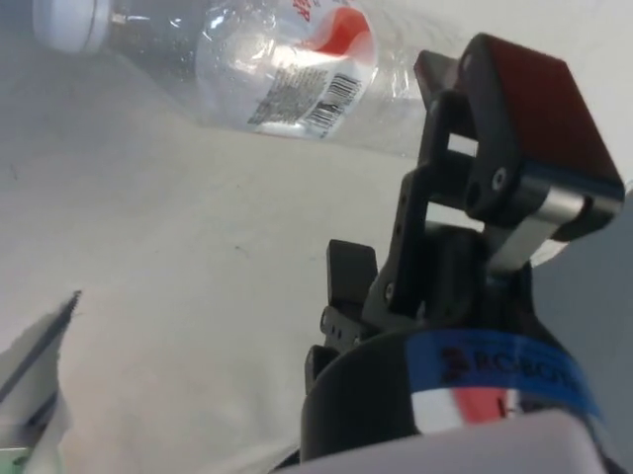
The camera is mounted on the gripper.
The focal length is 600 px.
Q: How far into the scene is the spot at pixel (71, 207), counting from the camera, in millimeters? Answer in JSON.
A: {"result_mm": 317}
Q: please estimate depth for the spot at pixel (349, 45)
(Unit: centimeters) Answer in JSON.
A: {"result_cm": 23.9}
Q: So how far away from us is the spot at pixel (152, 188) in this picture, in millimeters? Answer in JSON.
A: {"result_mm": 329}
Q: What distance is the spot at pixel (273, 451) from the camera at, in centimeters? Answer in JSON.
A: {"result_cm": 73.9}
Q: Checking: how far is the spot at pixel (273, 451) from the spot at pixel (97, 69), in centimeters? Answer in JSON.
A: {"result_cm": 57.8}
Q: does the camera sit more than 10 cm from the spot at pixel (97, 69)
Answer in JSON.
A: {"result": true}
